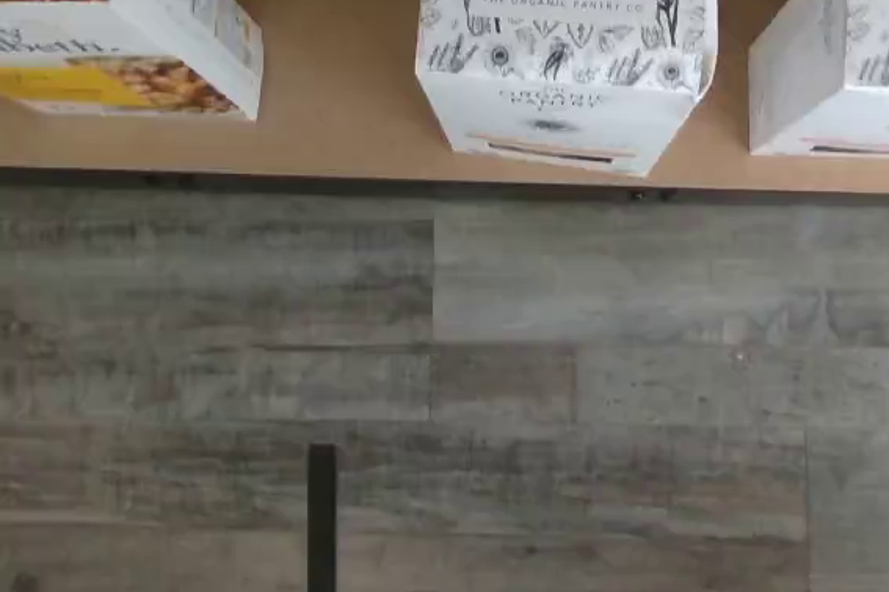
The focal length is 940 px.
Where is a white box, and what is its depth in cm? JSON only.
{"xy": [569, 54], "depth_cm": 38.7}
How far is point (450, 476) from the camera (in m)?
0.62
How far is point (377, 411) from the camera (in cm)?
63.0
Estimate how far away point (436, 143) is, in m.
0.57
